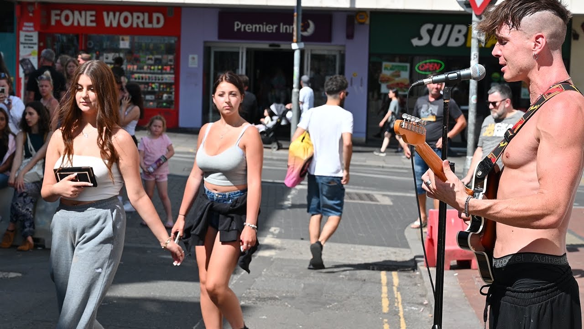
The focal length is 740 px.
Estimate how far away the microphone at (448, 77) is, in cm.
350.4
